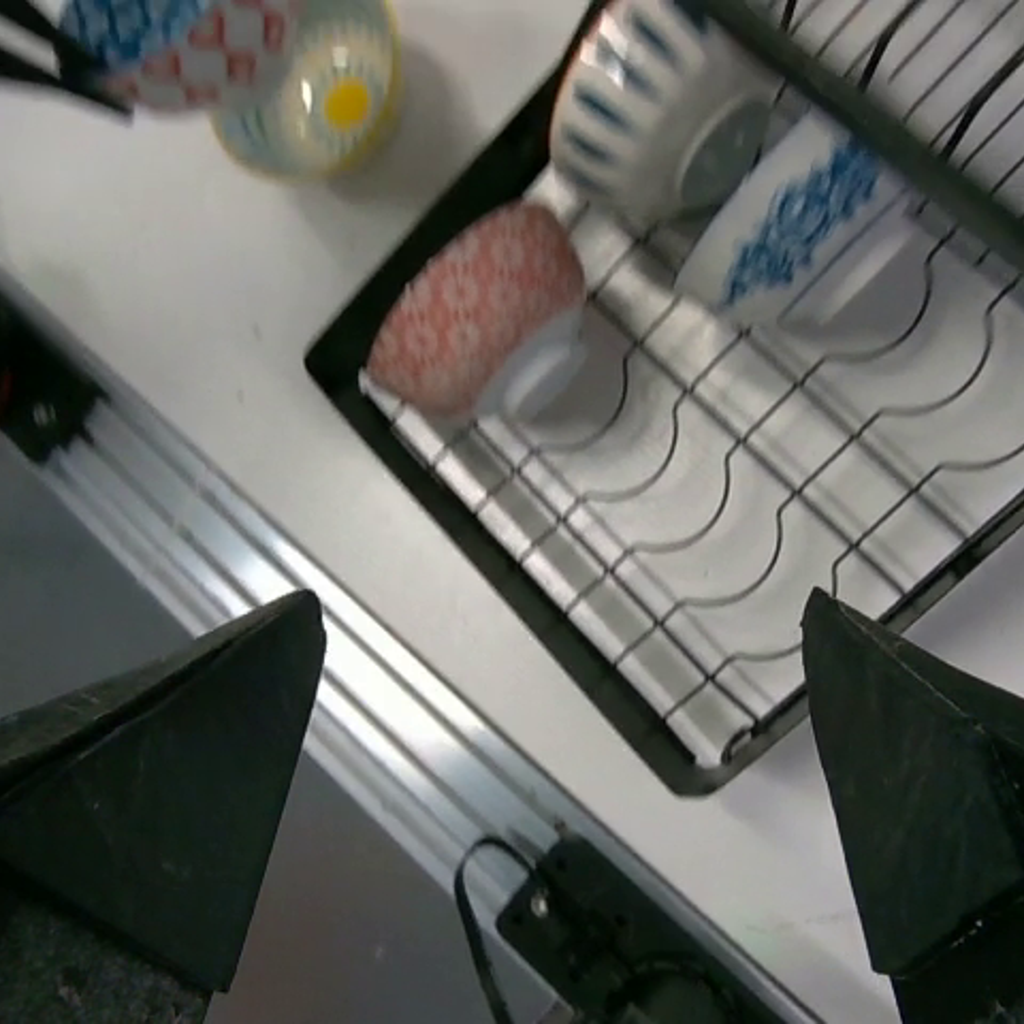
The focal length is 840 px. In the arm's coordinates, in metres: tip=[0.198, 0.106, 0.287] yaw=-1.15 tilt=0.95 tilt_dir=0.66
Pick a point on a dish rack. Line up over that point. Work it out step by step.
Dish rack: at (722, 470)
Spot straight below the gripper: (761, 566)
Offset right in the image ≈ -0.018 m
Offset up in the image ≈ 0.048 m
Image right, in the arm's axes = (cos(yaw), sin(yaw)) = (cos(-1.15), sin(-1.15)) = (0.408, -0.913)
Image up, in the arm's axes = (-sin(yaw), cos(yaw)) = (0.913, 0.408)
Move = offset right × image right + offset up × image up = -0.018 × (0.408, -0.913) + 0.048 × (0.913, 0.408) = (0.036, 0.036) m
New position = tip + move = (0.198, 0.106) + (0.036, 0.036) = (0.234, 0.142) m
Distance to move = √(0.036² + 0.036²) = 0.051 m
Lined up before the move (within 0.02 m)? 0.051 ≥ 0.02, so no
